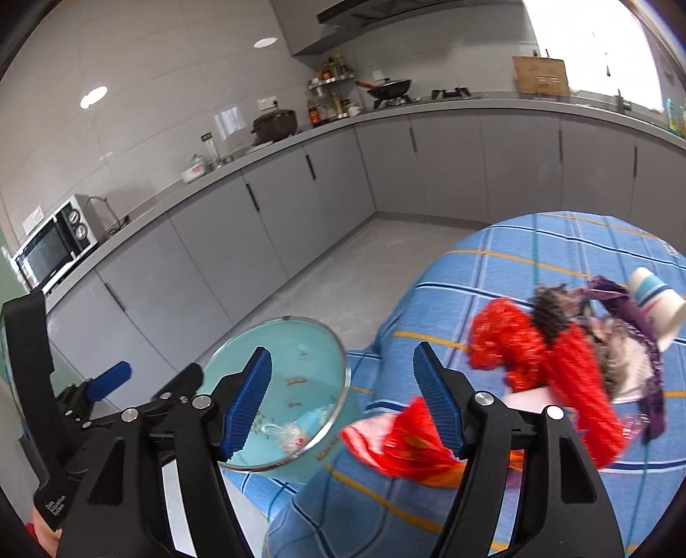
Please tell me the depth of the blue-checked counter near (536, 266) as seen from the camera.

27.5 centimetres.

Which of the surface at (514, 238) and the surface at (215, 292) is at the greater distance from the camera?

The surface at (215, 292).

The surface at (182, 141) from the blue-checked counter near (536, 266), distance?

179.5 centimetres.

